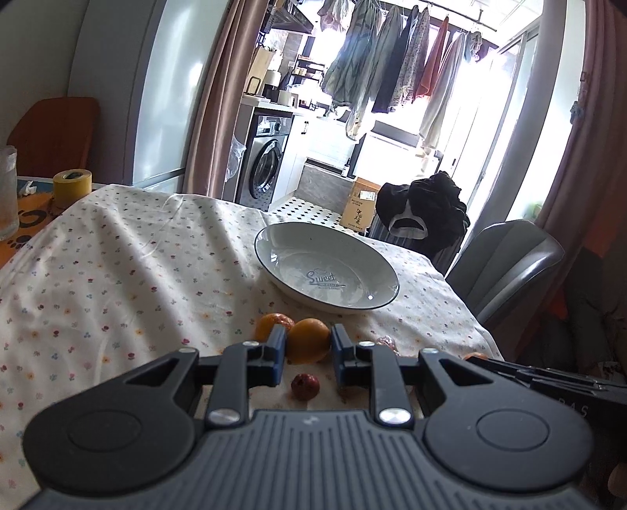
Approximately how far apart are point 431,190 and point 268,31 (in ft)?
4.216

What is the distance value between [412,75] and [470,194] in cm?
92.6

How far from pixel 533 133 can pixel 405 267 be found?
1074mm

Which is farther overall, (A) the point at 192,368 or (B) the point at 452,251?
(B) the point at 452,251

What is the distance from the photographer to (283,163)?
7.200 feet

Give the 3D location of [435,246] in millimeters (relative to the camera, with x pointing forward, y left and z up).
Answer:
(1199, -562, 64)

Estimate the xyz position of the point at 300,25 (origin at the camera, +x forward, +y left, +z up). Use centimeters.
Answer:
(163.9, 6.1, 175.5)

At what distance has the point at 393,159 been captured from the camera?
258.7 centimetres

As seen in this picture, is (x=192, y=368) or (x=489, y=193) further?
(x=489, y=193)

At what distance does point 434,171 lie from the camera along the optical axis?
2.525 m

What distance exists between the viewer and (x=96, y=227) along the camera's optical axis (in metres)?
0.336

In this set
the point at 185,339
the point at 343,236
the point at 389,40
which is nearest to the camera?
the point at 185,339

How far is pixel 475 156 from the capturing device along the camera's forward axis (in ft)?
4.992

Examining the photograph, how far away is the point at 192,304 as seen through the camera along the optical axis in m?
0.292

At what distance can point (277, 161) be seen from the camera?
203.2 cm

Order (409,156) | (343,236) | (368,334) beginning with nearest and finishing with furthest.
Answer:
1. (368,334)
2. (343,236)
3. (409,156)

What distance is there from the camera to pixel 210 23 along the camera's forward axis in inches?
30.83

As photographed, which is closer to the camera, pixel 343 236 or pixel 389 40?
pixel 343 236

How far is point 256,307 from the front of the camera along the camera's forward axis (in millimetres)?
315

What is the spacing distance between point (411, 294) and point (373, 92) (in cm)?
185.7

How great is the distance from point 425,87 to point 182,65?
1607 millimetres

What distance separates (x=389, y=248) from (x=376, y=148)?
234.5cm

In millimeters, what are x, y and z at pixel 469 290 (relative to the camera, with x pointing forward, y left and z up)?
(1048, -652, -116)
